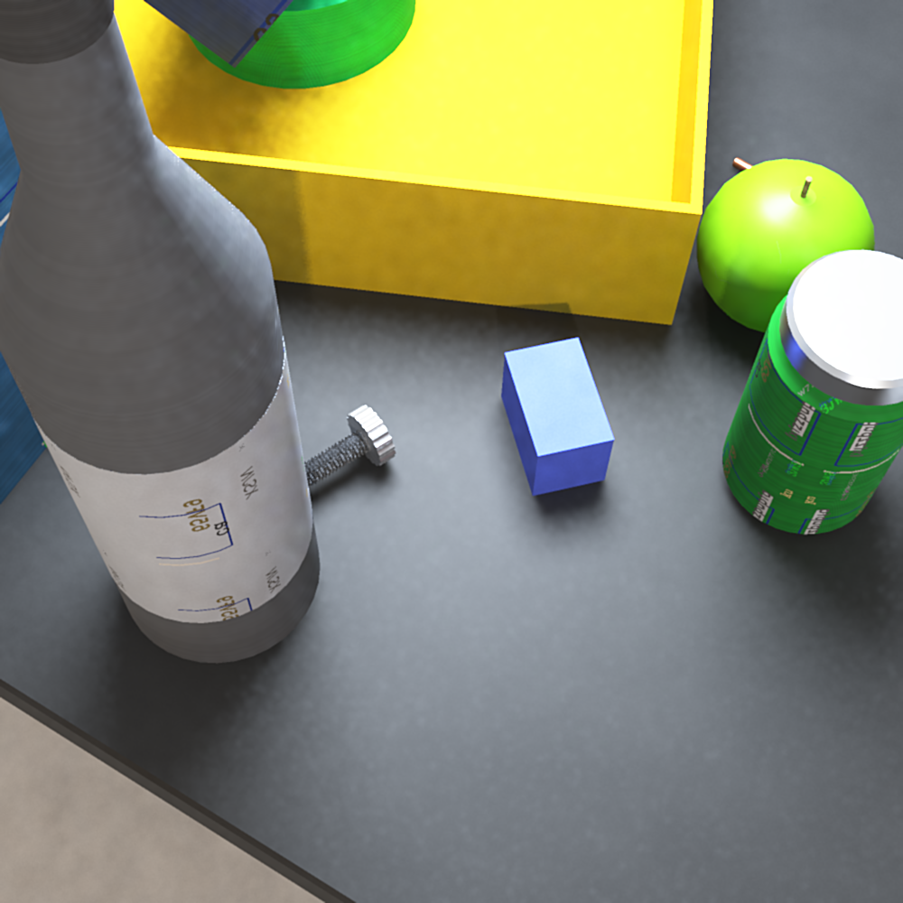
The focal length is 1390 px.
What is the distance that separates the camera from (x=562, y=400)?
0.538m

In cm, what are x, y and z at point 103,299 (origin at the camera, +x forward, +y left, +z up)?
(33.7, 8.4, 3.7)

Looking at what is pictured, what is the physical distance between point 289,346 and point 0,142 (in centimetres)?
17.0

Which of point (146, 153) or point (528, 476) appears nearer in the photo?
point (146, 153)

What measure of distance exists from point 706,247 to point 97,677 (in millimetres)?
293

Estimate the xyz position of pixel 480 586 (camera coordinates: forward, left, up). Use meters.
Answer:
(0.536, -0.011, -0.052)

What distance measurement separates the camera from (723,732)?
0.509 meters

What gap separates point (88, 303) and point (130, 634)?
0.217 meters

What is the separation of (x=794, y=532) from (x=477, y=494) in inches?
4.91

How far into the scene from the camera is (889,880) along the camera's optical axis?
484 mm

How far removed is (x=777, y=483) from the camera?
1.697ft

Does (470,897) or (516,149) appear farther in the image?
(516,149)

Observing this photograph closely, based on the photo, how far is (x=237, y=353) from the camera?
1.194 feet

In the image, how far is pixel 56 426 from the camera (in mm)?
377

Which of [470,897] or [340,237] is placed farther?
[340,237]

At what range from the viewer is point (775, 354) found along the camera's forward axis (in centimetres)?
47.8

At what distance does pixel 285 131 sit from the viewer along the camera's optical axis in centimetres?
64.2
